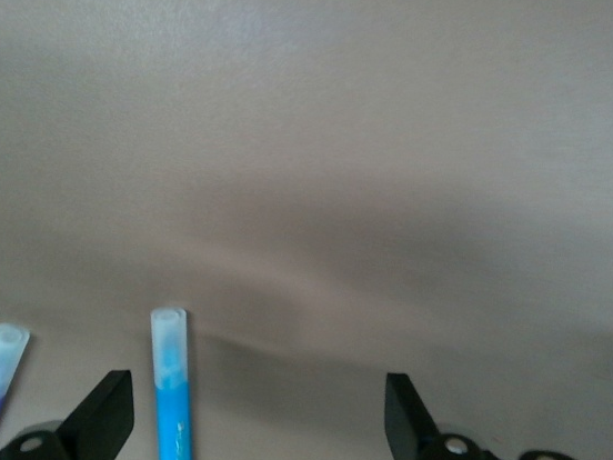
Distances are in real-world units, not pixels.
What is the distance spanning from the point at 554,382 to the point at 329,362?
0.11m

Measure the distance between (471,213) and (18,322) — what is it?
0.705 ft

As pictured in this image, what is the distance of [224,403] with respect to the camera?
211 mm

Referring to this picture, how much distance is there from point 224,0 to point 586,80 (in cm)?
14.6

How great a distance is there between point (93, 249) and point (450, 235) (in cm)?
15.8

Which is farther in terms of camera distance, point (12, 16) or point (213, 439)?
point (213, 439)

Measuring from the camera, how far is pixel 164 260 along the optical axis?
0.19m

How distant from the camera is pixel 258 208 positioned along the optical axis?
0.608ft

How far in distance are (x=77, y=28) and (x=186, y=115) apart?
5.4cm

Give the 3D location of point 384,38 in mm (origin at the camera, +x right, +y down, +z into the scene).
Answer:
(31, -75, 168)

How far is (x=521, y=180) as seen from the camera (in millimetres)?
182

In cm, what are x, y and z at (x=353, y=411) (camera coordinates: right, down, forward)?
(2.3, 8.9, 21.1)

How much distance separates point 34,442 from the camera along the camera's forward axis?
10.5 cm

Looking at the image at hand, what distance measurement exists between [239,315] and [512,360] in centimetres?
13.0

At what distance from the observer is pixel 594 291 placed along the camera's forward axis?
0.641ft

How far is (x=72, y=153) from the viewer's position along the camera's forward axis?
0.588 feet

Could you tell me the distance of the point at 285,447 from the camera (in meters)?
0.22

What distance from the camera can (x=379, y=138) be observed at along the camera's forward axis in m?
0.18

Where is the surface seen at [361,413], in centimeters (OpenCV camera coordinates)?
(2.7, 9.0, 21.2)

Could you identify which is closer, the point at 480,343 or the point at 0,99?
the point at 0,99
